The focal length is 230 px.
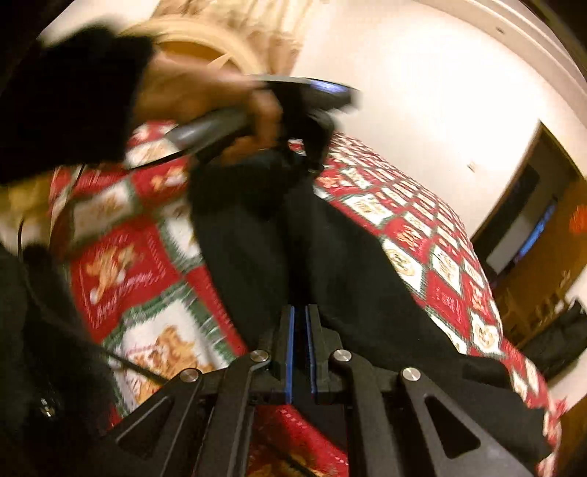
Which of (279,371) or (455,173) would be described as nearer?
(279,371)

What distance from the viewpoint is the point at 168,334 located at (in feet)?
0.361

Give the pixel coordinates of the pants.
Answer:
(330, 257)

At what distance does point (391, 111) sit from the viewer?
70.24 inches

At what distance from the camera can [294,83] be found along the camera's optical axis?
5.58 inches

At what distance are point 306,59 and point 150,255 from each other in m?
2.568

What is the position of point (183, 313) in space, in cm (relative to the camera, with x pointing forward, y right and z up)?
(12.4, -6.9, -3.8)

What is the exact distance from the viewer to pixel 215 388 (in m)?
0.064

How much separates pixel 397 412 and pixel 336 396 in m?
0.022

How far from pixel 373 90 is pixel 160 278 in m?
2.500

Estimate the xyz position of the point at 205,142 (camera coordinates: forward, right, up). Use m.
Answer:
(0.142, -0.066, 0.081)

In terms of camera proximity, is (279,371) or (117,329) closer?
(279,371)

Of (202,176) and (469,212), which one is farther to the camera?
(469,212)

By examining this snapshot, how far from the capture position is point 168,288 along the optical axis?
0.130m

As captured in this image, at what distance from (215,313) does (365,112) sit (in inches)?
95.56

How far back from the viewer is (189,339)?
0.114 metres

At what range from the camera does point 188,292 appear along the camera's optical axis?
5.33 inches

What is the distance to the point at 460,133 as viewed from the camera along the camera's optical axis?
1.521 m
